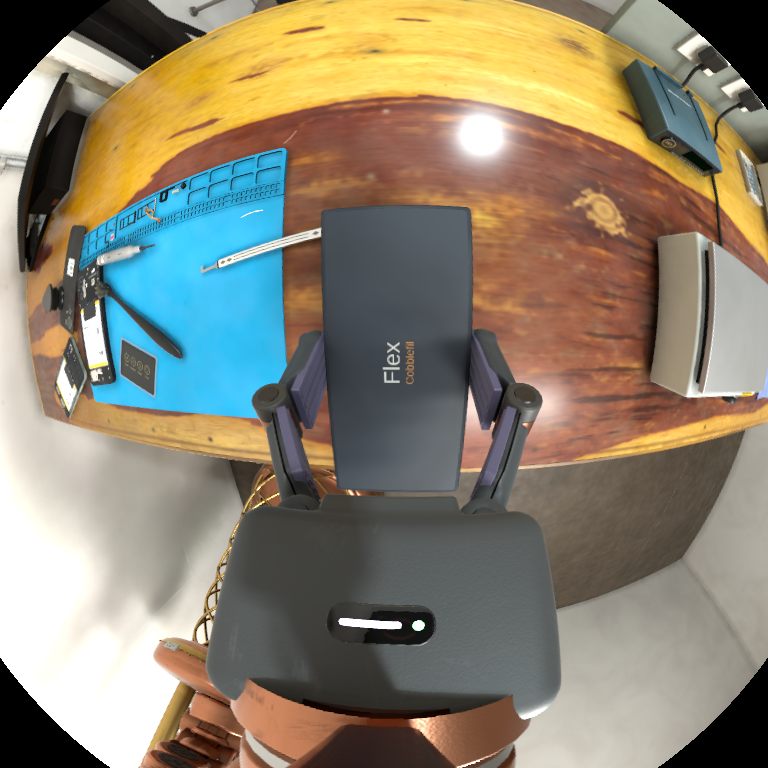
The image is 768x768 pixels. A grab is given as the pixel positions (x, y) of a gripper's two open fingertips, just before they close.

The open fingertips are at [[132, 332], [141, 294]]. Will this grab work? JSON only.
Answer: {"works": true}

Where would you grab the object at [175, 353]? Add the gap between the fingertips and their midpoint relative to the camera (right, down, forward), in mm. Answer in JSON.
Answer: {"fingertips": [[135, 327], [141, 302]], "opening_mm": 31, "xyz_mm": [-272, -76, 225]}

